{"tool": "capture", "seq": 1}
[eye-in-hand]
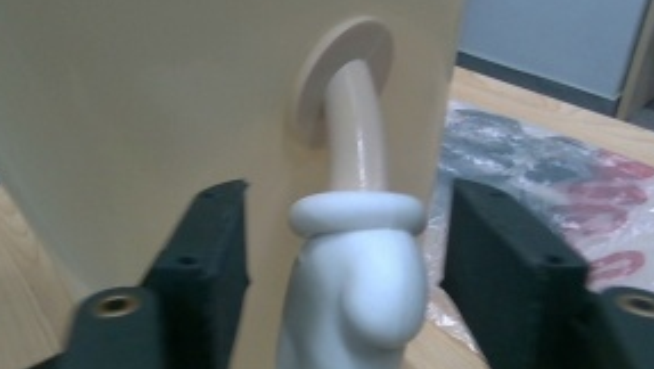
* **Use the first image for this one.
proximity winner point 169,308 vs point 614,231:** point 169,308
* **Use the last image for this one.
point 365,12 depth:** 146mm
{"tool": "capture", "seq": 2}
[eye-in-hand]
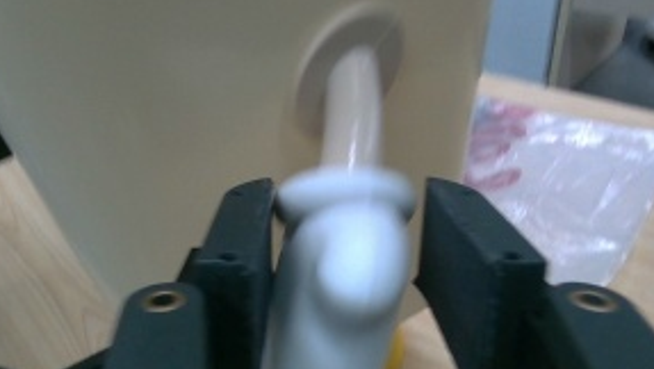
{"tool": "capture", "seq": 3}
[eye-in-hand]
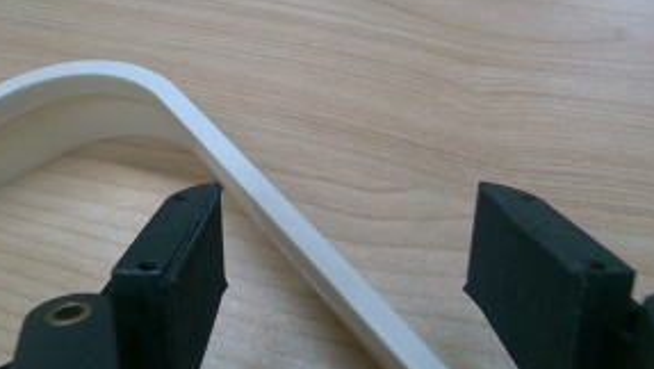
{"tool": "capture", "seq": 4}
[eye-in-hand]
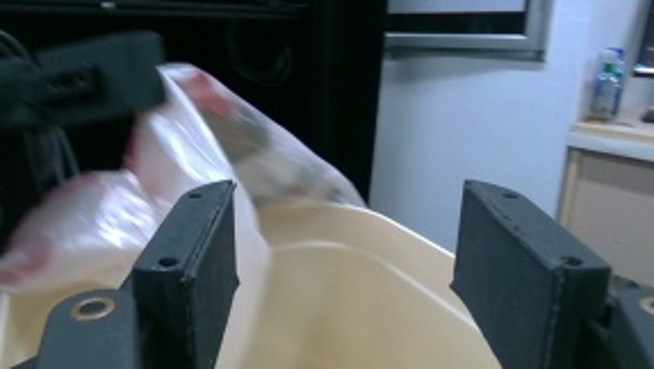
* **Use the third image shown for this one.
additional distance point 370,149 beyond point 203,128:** 40mm
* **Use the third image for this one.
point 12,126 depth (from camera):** 143mm
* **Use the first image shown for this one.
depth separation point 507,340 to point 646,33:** 1270mm
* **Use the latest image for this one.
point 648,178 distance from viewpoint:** 1335mm
